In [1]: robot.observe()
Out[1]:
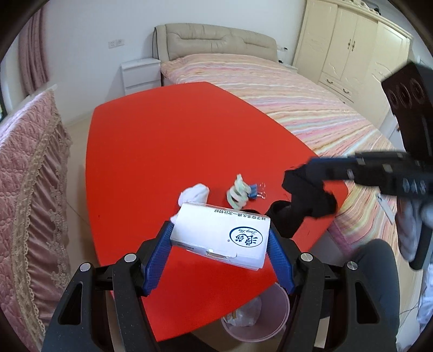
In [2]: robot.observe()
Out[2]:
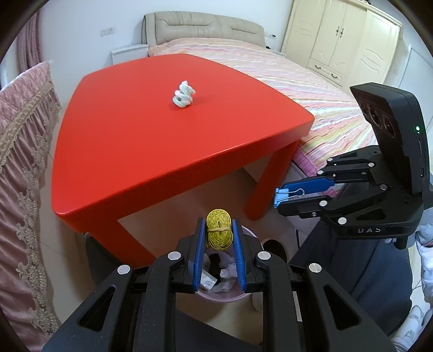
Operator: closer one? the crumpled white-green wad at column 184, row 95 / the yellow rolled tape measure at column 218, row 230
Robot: The yellow rolled tape measure.
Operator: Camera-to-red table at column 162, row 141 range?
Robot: Approx. 19.8 centimeters.
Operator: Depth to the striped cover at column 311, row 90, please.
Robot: Approx. 75.7 centimeters.
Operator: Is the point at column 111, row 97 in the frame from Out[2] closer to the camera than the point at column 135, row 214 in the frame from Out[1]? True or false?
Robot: False.
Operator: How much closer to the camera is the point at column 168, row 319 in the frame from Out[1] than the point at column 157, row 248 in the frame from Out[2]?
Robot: 39.8 centimeters.
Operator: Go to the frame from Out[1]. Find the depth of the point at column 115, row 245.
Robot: Approx. 19.7 centimeters.
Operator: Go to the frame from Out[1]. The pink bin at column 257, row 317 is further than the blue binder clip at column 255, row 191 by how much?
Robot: Approx. 18.4 centimeters.
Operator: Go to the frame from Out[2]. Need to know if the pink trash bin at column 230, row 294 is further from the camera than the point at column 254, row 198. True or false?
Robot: False.
